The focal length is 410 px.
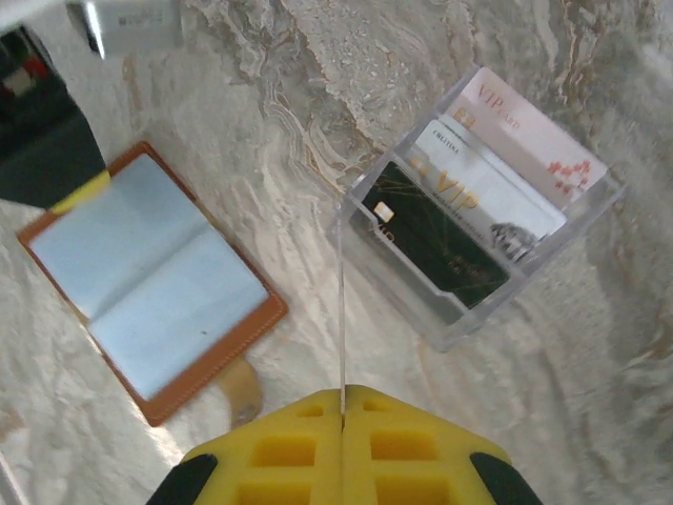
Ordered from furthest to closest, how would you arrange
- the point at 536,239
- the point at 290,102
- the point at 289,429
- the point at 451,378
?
1. the point at 290,102
2. the point at 451,378
3. the point at 536,239
4. the point at 289,429

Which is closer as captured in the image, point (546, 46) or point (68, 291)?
point (68, 291)

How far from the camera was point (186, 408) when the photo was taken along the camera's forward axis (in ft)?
0.802

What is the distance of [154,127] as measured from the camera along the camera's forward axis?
29.3 cm

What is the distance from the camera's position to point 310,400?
0.273ft

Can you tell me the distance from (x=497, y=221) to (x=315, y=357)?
0.433ft

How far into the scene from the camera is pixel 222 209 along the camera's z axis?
0.276 metres

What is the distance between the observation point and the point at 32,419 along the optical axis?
24.6 cm

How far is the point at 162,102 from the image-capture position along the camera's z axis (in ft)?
0.977

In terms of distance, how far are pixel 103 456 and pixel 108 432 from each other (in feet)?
0.042

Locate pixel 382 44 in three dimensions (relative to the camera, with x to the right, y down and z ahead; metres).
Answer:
(0.033, -0.156, 0.305)

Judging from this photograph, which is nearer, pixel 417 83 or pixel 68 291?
pixel 68 291

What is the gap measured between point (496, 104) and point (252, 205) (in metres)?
0.161

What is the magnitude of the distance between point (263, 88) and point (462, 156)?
6.24 inches

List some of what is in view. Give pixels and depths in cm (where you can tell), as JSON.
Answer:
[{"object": "clear rack", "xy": [478, 226]}, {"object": "credit cards", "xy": [431, 242], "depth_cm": 23.2}]

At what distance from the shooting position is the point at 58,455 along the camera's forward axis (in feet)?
0.788

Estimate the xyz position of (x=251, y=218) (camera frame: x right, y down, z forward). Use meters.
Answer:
(-0.057, -0.023, 0.274)

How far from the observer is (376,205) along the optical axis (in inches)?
9.59
